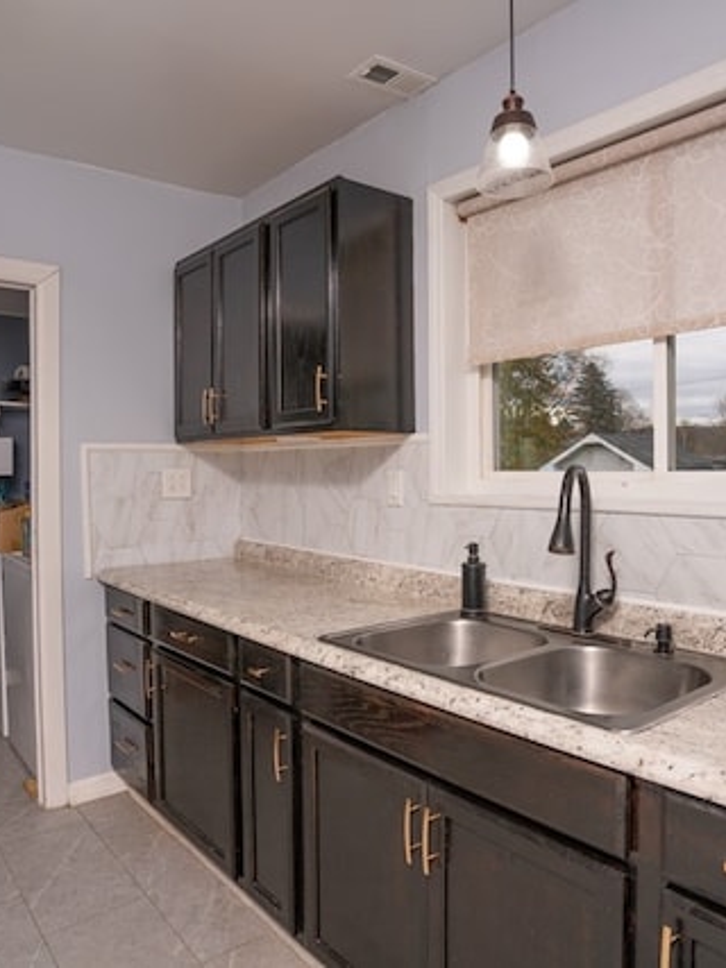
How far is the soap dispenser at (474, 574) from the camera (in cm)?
202.3
